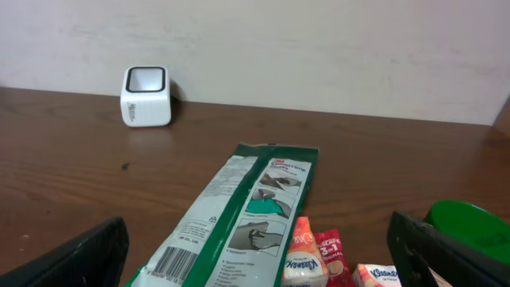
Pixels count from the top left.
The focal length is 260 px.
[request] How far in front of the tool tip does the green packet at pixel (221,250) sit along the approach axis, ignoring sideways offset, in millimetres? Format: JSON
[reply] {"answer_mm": 114}
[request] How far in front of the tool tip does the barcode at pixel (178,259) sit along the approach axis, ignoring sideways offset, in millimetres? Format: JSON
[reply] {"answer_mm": 106}
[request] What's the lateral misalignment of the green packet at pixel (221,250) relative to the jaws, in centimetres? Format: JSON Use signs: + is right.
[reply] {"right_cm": -3.1}
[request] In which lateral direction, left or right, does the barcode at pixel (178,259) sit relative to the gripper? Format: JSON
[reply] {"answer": "left"}
